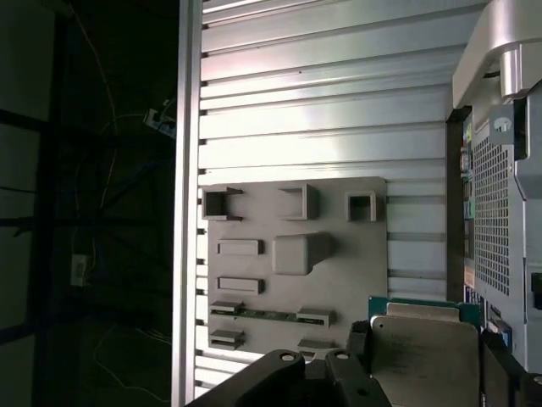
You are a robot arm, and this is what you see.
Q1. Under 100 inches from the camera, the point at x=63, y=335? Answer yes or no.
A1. Yes.

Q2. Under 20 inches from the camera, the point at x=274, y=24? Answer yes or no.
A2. Yes.

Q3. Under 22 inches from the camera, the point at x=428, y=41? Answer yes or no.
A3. Yes.

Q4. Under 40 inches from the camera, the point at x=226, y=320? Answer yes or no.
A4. Yes.

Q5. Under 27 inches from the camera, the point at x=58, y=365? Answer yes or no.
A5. No.

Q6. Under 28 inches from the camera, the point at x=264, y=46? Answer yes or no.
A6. Yes.

